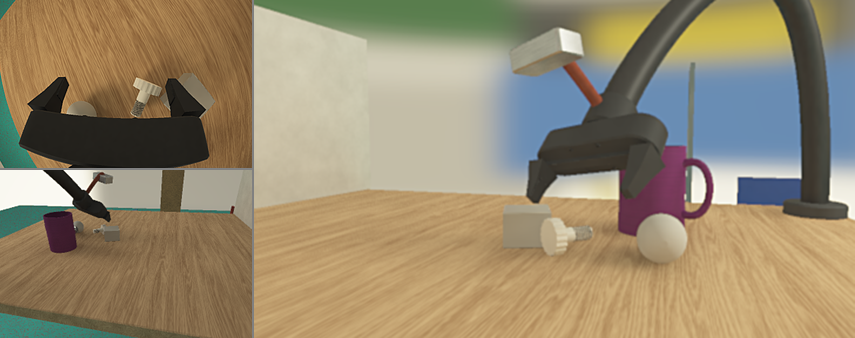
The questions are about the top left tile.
1. What's the remaining forward stroke to the bolt?
Looks like 1.0 cm.
2. Find the left/right offset of the bolt relative to the tips of the gripper.
Close to 3.6 cm to the right.
